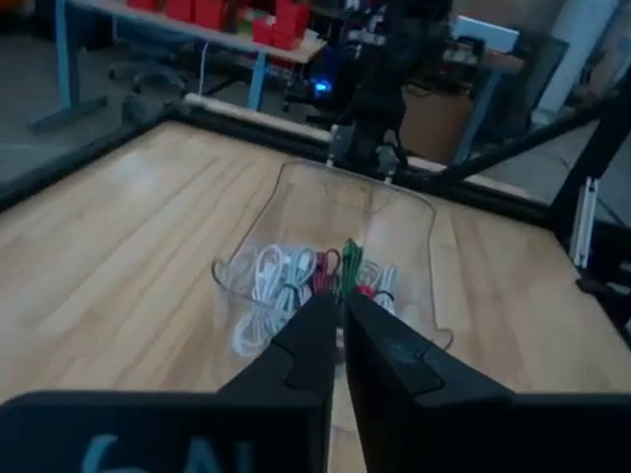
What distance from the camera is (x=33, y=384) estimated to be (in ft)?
0.977

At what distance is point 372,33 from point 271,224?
275 mm

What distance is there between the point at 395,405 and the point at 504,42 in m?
2.503

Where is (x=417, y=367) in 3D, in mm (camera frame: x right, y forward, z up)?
(16, 67, -21)

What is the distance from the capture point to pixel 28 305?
1.165 ft

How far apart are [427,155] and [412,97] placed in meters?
0.372

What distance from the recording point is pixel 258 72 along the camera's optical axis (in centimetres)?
248.0

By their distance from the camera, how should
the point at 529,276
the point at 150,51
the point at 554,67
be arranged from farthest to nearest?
the point at 150,51, the point at 554,67, the point at 529,276

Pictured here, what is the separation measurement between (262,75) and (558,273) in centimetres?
221.0

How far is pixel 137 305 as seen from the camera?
0.385m

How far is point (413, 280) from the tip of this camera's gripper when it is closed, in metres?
0.434

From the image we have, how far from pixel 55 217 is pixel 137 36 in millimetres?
4039

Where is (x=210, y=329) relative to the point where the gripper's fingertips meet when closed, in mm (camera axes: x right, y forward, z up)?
(-102, 272, -64)

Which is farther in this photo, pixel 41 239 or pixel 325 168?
pixel 325 168

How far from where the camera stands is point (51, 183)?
513 millimetres

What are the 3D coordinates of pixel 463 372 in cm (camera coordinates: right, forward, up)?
(2.3, 6.6, -2.1)

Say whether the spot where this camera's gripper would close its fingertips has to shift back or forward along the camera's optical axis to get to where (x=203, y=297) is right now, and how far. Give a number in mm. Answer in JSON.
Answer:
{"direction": "forward", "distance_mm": 304}

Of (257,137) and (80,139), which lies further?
(80,139)

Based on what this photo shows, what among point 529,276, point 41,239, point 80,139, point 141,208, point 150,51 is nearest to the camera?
point 41,239

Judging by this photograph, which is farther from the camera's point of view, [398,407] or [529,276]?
[529,276]

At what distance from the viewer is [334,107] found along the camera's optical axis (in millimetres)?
3715

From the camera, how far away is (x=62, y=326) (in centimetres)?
34.5

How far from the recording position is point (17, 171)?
211.8 cm

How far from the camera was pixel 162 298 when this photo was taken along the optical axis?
1.307 feet

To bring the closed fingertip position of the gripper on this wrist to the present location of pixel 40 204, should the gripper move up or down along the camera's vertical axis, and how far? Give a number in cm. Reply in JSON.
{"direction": "up", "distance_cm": 5.7}

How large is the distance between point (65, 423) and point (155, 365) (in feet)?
1.092

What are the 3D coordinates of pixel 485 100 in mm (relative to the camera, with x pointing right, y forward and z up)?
(942, 2373, 754)
